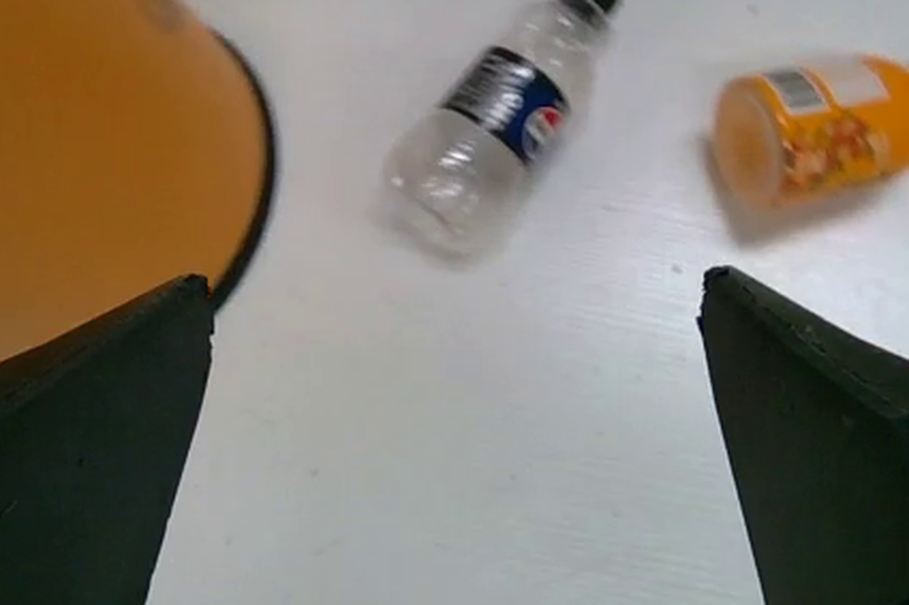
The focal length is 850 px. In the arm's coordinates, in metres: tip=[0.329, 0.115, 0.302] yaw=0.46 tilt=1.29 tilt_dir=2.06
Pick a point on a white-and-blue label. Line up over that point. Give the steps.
White-and-blue label: pixel (503, 90)
Going straight down, the gripper lands at: (551, 455)
Error right in the image ≈ -0.012 m
Error up in the image ≈ 0.159 m
Image right, in the arm's axes = (cos(yaw), sin(yaw)) = (cos(0.46), sin(0.46)) = (0.896, 0.444)
Image up, in the arm's axes = (-sin(yaw), cos(yaw)) = (-0.444, 0.896)
Move = error right * image right + error up * image up = -0.012 * (0.896, 0.444) + 0.159 * (-0.444, 0.896) = (-0.081, 0.137) m
New position = tip + move = (0.329, 0.115) + (-0.081, 0.137) = (0.248, 0.252) m
Distance to move = sqrt((-0.081)^2 + 0.137^2) = 0.159 m
Lined up before moving (within 0.02 m)? 0.159 >= 0.02, so no
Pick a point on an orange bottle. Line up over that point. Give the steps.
Orange bottle: pixel (807, 131)
Going straight down, the gripper lands at: (551, 455)
Error right in the image ≈ 0.119 m
Error up in the image ≈ 0.122 m
Image right, in the arm's axes = (cos(yaw), sin(yaw)) = (cos(0.46), sin(0.46)) = (0.896, 0.444)
Image up, in the arm's axes = (-sin(yaw), cos(yaw)) = (-0.444, 0.896)
Move = error right * image right + error up * image up = 0.119 * (0.896, 0.444) + 0.122 * (-0.444, 0.896) = (0.052, 0.162) m
New position = tip + move = (0.329, 0.115) + (0.052, 0.162) = (0.381, 0.277) m
Distance to move = sqrt(0.052^2 + 0.162^2) = 0.170 m
Lined up before moving (within 0.02 m)? 0.170 >= 0.02, so no
